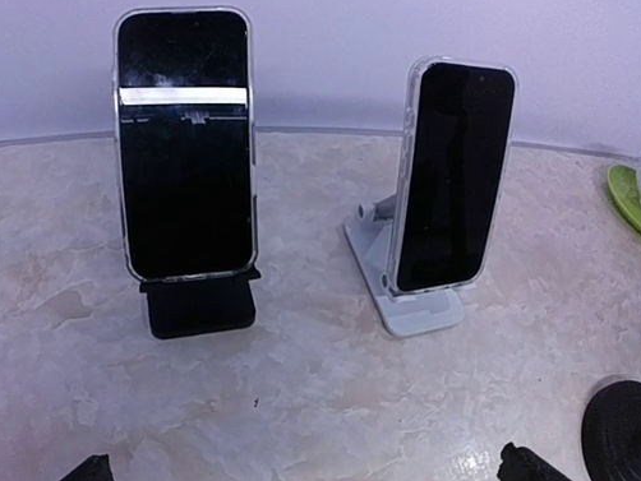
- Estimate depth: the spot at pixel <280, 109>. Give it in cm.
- It's roughly 45.8 cm from the lens.
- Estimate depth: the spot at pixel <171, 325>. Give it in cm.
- It's roughly 27.4 cm from the lens.
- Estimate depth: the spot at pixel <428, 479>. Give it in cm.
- It's roughly 24.2 cm from the lens.
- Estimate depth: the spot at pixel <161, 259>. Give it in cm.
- It's roughly 23.8 cm from the lens.
